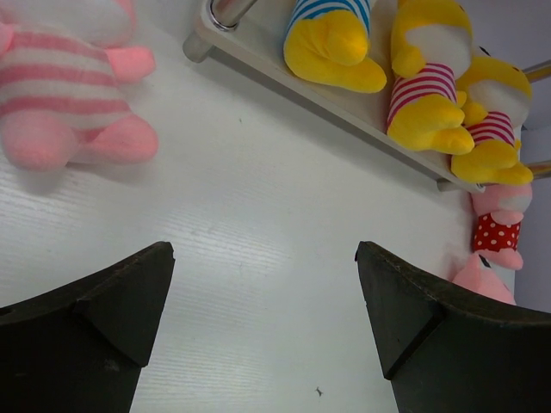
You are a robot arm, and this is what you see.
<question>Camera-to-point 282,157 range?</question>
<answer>roughly 39.1 cm</answer>
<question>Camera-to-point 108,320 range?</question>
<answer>roughly 9.5 cm</answer>
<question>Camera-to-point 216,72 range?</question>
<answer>roughly 35.1 cm</answer>
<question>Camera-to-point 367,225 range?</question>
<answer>roughly 46.6 cm</answer>
